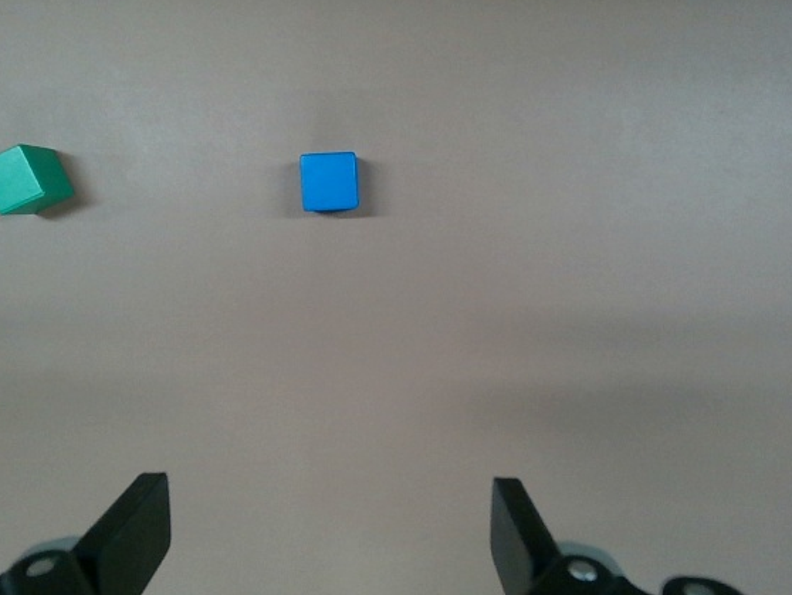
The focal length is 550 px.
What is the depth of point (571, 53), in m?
0.509
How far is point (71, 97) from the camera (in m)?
0.528
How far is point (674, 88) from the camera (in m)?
0.511
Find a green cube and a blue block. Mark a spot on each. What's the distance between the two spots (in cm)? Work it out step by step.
Green cube: pixel (23, 178), depth ≈ 49.2 cm
Blue block: pixel (327, 173), depth ≈ 46.8 cm
Difference in the image plane ≈ 27.7 cm
Depth difference = 49.2 - 46.8 = 2.4 cm
Distance = √(difference in the image plane² + depth difference²) = √(27.7² + 2.4²) = 27.8 cm
